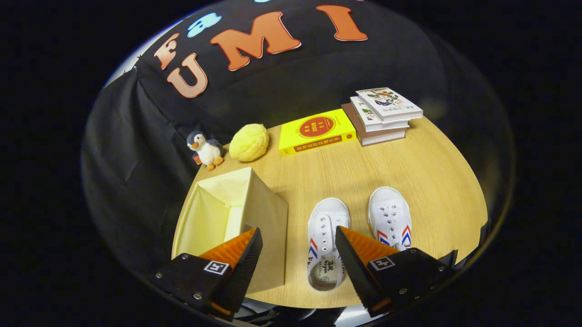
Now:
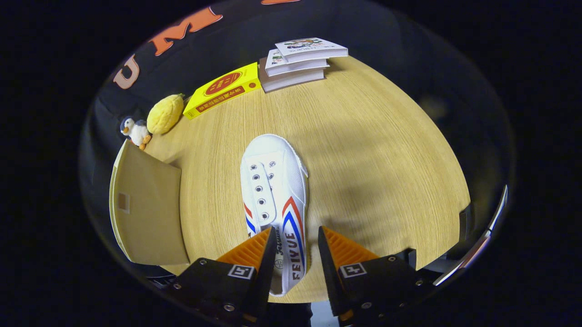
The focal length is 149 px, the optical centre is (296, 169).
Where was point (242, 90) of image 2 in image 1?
[340, 139]
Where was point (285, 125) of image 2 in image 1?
[388, 179]
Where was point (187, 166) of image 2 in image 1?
[295, 202]
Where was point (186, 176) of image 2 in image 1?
[293, 211]
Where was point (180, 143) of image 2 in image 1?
[277, 177]
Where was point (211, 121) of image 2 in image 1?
[314, 163]
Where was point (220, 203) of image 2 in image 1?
hidden
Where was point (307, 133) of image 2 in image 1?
[405, 186]
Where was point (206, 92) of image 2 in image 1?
[301, 132]
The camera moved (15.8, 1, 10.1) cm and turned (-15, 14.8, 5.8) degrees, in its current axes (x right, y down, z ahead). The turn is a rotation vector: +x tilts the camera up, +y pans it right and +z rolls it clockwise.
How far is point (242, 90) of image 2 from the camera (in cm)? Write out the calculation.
Same point in image 1: (340, 139)
Lens distortion: too large to triangulate
Depth by eye ≈ 33.9 cm
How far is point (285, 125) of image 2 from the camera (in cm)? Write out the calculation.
Same point in image 1: (388, 179)
Lens distortion: too large to triangulate
Depth by eye ≈ 25.7 cm
